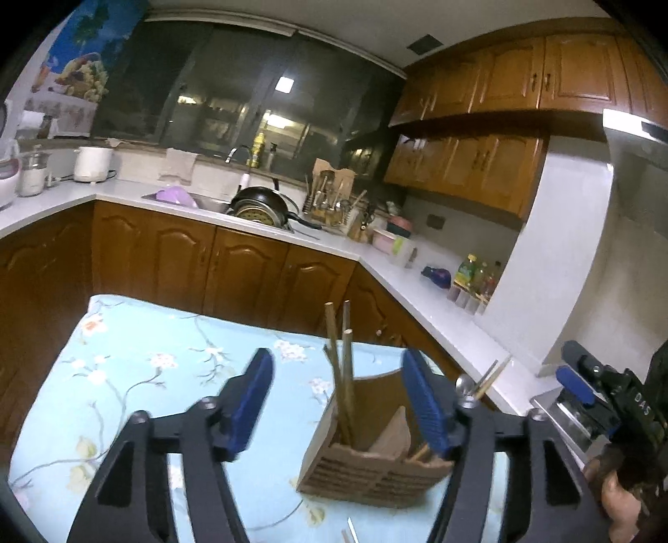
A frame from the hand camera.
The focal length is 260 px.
Tell me how far into the scene the spot at pixel (196, 108) sits, measured from the camera.
1) 1.282 m
2) 2.055 m
-> 1
what's the real distance the spot at pixel (206, 300) to the spot at pixel (327, 234)
1) 0.540 m
2) 1.078 m
3) 1.523 m
4) 0.763 m
-> 4
As seen in the photo, which lies farther from the camera: the spot at pixel (258, 150) or the spot at pixel (206, 300)?
1) the spot at pixel (258, 150)
2) the spot at pixel (206, 300)
-> 1
does the spot at pixel (278, 255) sit closer to the lens than the spot at pixel (304, 365) does
1) No
2) Yes
-> 1
Depth-wise, which is further back, the spot at pixel (327, 234) or the spot at pixel (230, 209)?
1) the spot at pixel (230, 209)
2) the spot at pixel (327, 234)
-> 2
Report the point-to-point distance between the spot at pixel (196, 108) and the spot at pixel (304, 365).
1) 3.864 m
2) 1.848 m
-> 2
Estimate the distance that separates the spot at pixel (258, 150) and the spot at pixel (278, 255).
1) 0.501 m
2) 0.769 m
-> 2
